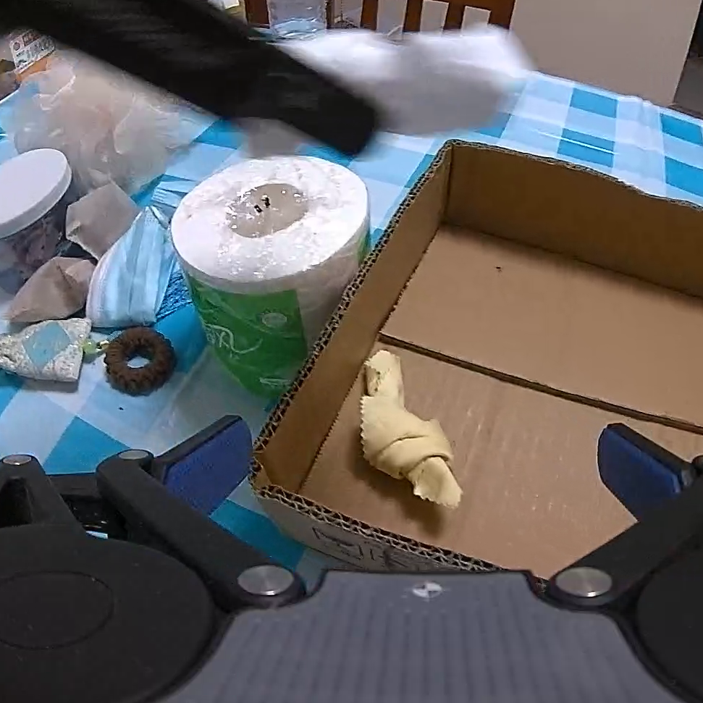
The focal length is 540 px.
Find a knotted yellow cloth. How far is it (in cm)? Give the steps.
Position in the image: (402, 444)
Endpoints: (367, 459), (431, 420)
Span in the image = √((431 - 367)² + (459 - 420)²) = 75 px
True span ≈ 3.5 cm
Distance from the camera = focal length × true span / span in the image = 540 × 3.5 / 75 = 25.2 cm
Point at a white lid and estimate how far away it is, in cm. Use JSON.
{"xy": [20, 190], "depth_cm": 30.3}
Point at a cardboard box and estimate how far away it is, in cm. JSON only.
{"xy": [547, 301], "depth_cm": 33.5}
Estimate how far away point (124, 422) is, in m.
0.270
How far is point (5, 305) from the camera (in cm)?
31.7
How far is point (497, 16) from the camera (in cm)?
84.3
